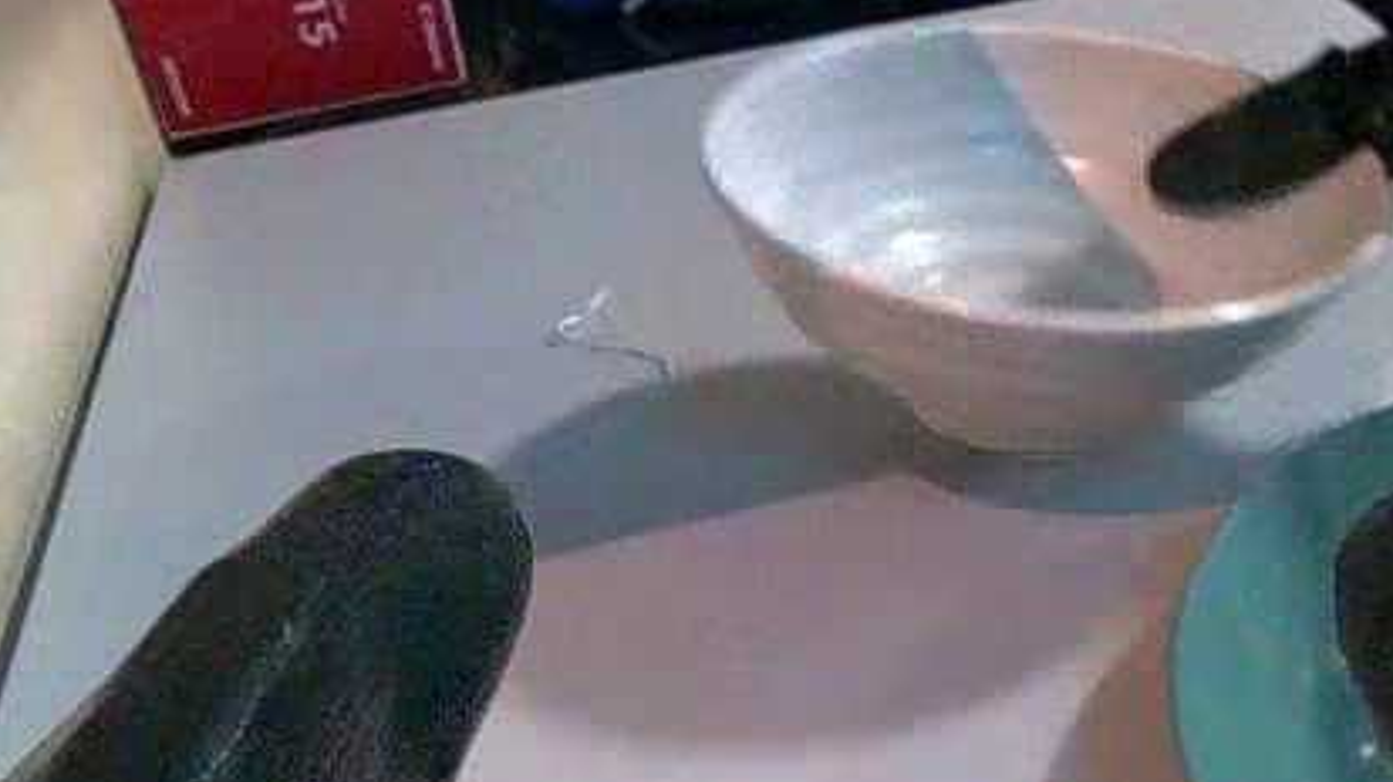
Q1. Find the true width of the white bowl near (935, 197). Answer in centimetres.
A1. Looks like 14.5 cm.

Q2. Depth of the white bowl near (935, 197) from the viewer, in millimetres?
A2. 389 mm, roughly.

